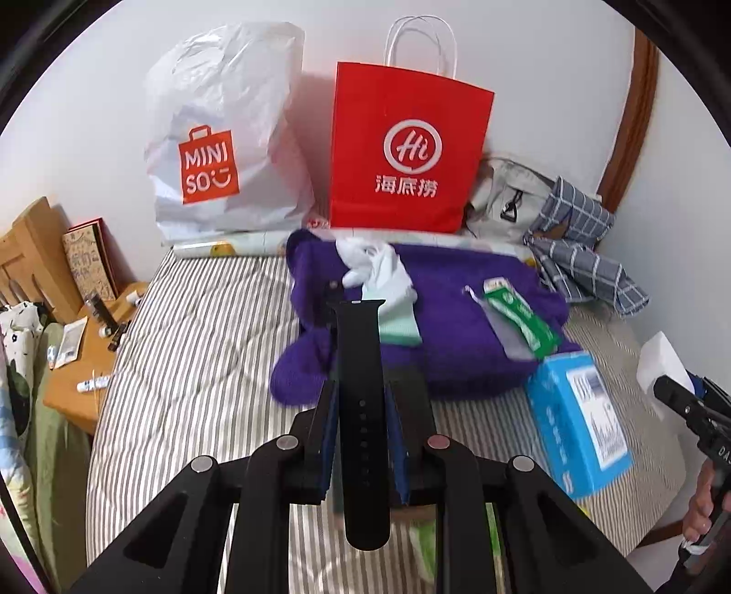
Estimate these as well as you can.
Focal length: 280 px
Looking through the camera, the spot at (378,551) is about 17.1 centimetres away.
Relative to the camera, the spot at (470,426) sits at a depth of 25.5 centimetres.
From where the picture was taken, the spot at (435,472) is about 6.8 centimetres away.
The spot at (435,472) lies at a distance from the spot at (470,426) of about 21.9 centimetres.
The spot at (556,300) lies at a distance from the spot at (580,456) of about 22.5 centimetres.
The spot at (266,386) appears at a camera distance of 26.3 centimetres.
